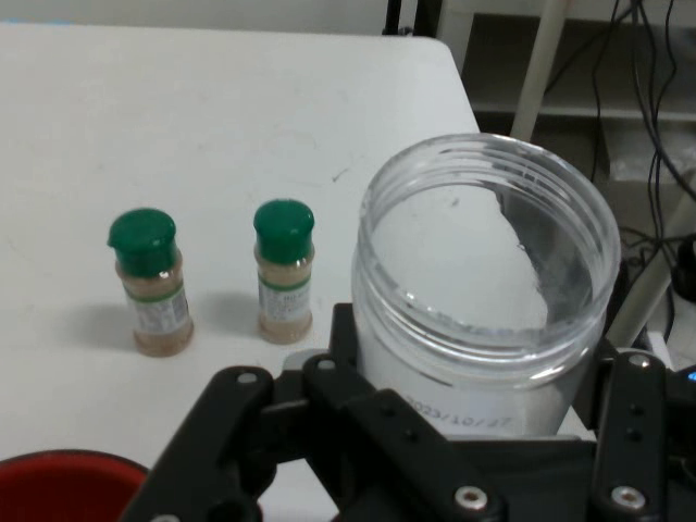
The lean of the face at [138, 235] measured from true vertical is 85 degrees.
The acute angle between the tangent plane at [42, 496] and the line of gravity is 18 degrees.
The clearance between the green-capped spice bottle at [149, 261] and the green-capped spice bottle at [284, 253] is 0.043 m.
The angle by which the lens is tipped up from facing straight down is 44 degrees.
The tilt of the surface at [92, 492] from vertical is 20 degrees.
